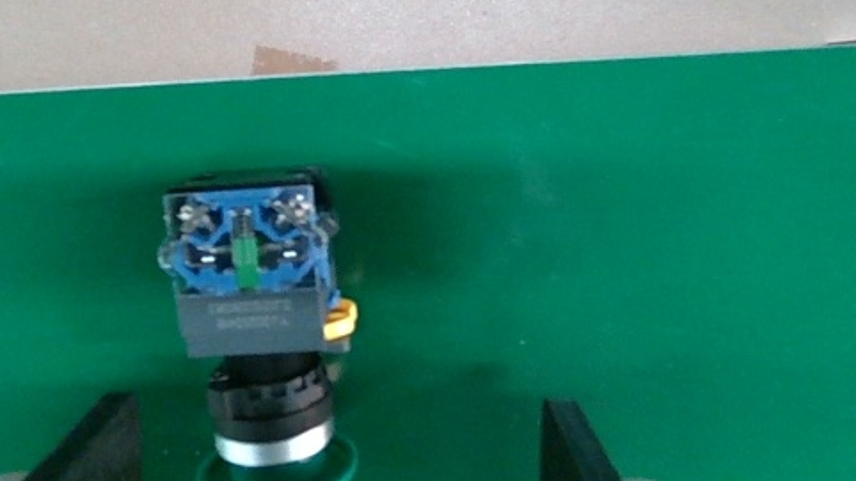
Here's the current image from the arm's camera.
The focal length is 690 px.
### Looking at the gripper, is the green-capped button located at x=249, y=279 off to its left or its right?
Left.

